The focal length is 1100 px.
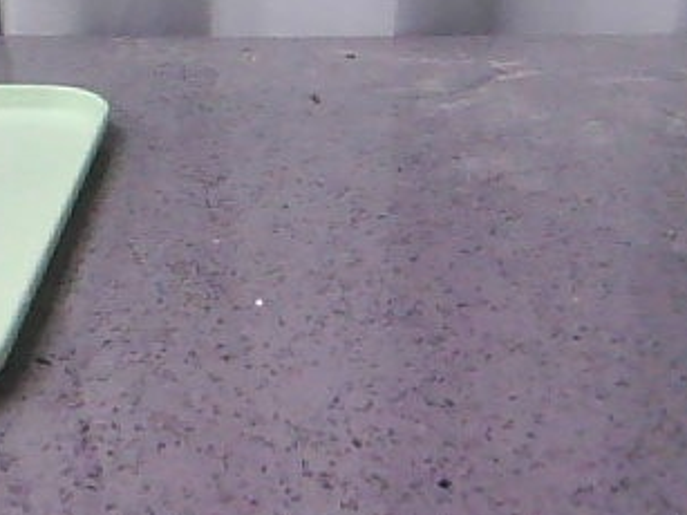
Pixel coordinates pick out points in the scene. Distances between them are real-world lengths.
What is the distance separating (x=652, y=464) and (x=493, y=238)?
13.6 centimetres

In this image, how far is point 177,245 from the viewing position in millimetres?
393

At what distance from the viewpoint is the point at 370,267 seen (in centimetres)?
38.1

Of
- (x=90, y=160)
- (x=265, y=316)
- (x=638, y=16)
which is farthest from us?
(x=638, y=16)

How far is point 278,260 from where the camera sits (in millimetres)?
384

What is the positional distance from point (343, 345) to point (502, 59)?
1.046 ft

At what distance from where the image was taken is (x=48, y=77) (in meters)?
0.57

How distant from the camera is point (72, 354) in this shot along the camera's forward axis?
32.4 cm

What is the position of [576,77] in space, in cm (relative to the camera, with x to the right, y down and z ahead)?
(11.8, -9.1, 58.4)

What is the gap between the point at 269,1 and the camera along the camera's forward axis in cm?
65.7

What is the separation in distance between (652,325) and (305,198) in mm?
145

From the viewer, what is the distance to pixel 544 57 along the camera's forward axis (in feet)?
2.02

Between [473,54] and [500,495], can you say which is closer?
[500,495]

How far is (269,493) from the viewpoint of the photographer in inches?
10.59

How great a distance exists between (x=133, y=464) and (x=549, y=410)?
0.376ft

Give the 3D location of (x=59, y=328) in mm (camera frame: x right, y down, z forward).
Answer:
(-89, 22, 338)

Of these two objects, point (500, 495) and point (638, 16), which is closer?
point (500, 495)

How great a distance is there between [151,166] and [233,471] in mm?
214

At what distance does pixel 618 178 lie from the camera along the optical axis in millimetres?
461

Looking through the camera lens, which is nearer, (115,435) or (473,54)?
(115,435)

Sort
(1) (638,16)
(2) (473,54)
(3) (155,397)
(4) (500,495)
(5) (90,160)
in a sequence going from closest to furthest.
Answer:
(4) (500,495), (3) (155,397), (5) (90,160), (2) (473,54), (1) (638,16)

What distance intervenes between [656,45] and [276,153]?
26.6cm

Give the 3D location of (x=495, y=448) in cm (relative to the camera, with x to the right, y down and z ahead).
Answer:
(4.0, 5.0, 29.0)
